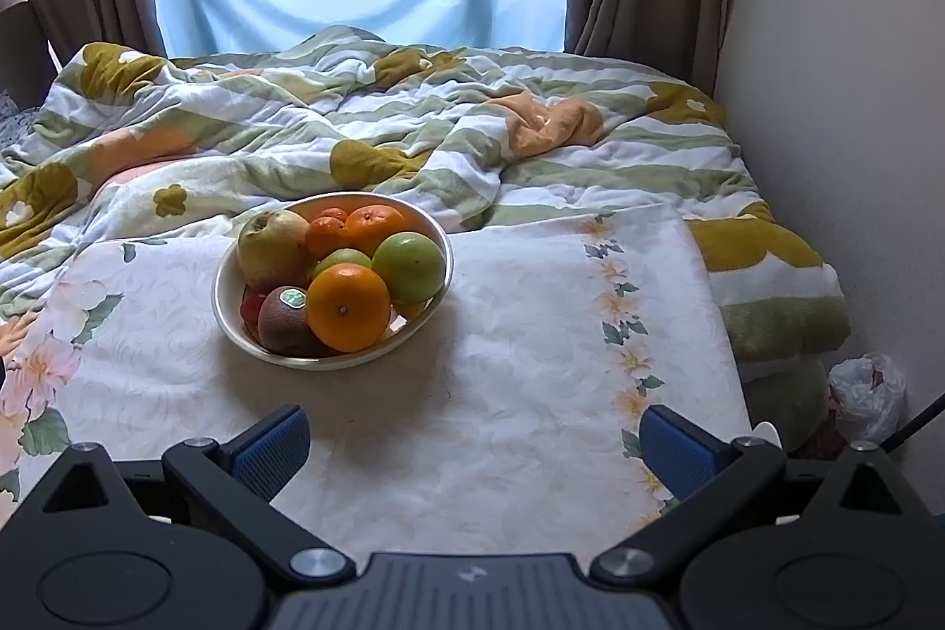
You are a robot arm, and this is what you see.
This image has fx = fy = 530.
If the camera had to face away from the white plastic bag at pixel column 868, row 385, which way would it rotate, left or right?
left
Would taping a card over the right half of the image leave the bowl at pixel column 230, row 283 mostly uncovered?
yes
